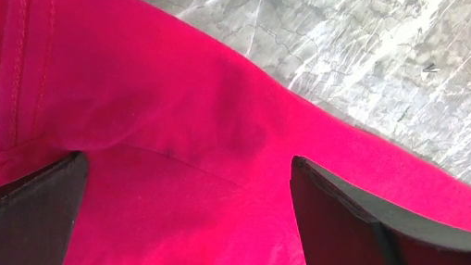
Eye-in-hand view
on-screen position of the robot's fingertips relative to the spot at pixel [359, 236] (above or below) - above
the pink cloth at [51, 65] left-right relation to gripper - left
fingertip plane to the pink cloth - 1.2 cm
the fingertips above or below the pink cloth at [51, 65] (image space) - below
